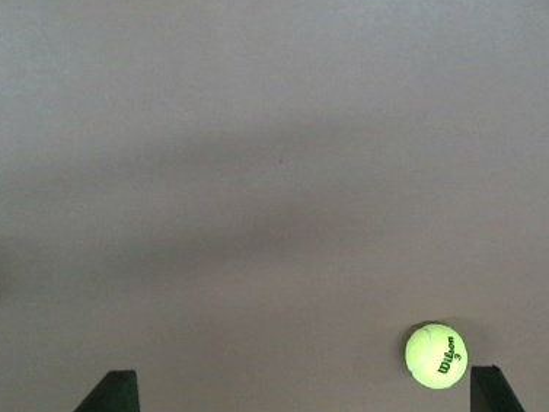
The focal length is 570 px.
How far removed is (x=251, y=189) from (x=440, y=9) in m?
0.279

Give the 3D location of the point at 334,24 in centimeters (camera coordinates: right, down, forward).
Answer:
(6.2, -18.8, 56.8)

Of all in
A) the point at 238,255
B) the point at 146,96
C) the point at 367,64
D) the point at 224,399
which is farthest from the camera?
the point at 224,399

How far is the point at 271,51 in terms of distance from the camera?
1.921 feet

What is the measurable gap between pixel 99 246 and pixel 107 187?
0.072 metres

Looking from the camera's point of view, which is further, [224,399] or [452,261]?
[224,399]

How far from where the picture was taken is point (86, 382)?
2.400ft

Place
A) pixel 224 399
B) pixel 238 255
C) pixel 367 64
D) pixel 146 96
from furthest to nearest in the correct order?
pixel 224 399, pixel 238 255, pixel 146 96, pixel 367 64

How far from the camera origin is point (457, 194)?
0.603 metres

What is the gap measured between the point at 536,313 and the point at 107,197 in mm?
509

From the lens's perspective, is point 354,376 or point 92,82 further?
point 354,376

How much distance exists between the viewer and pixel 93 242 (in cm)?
67.6

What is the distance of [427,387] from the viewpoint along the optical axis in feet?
2.220

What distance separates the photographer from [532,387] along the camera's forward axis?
0.659 meters

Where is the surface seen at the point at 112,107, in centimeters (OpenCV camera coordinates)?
(-17.2, -10.8, 62.5)

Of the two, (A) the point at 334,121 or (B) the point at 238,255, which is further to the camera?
(B) the point at 238,255

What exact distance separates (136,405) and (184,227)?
50.0cm

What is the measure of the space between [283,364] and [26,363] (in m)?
0.313

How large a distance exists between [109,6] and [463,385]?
586mm

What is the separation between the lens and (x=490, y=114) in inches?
22.57

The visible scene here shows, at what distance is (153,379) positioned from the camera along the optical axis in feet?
2.358

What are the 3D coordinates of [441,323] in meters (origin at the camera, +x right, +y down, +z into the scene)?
(0.196, 0.138, 0.650)

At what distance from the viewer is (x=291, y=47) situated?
58.1 cm
